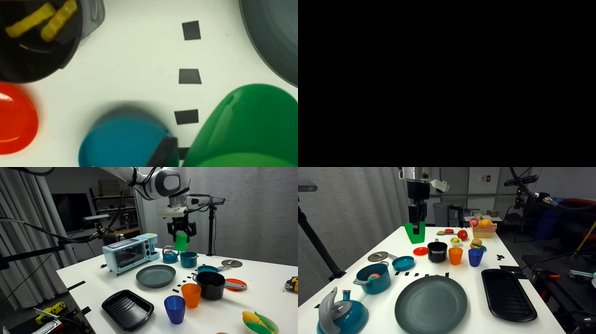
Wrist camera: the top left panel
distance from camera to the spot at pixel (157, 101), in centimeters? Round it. 41 centimeters
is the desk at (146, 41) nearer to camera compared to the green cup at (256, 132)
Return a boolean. false
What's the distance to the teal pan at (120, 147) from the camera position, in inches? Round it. 16 inches
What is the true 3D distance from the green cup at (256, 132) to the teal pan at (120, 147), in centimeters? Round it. 29 centimeters
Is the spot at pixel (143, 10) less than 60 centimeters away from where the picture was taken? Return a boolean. true
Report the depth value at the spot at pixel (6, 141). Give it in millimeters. 414 millimeters
